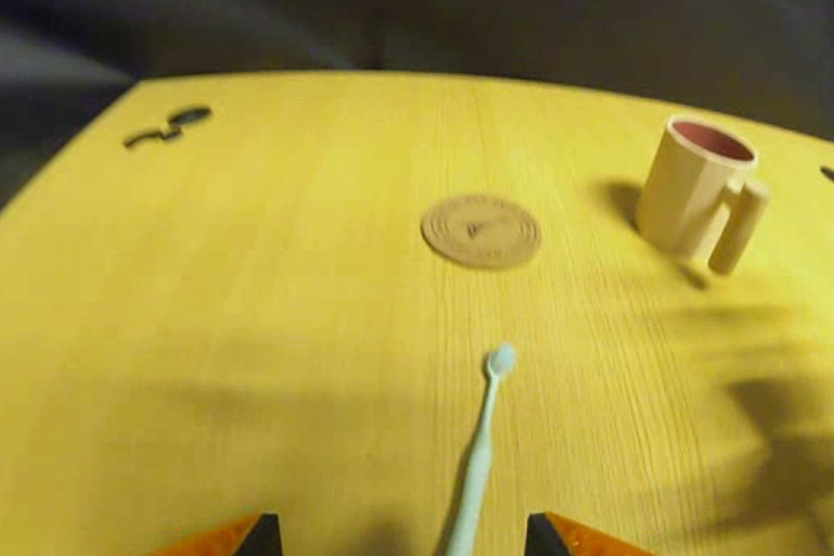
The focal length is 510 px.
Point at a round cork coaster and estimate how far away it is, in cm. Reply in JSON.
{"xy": [478, 230], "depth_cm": 37.4}
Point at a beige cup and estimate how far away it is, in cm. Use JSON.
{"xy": [697, 187], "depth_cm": 31.6}
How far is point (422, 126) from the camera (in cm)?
49.9
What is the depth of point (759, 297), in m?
0.337
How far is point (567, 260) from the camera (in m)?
0.354
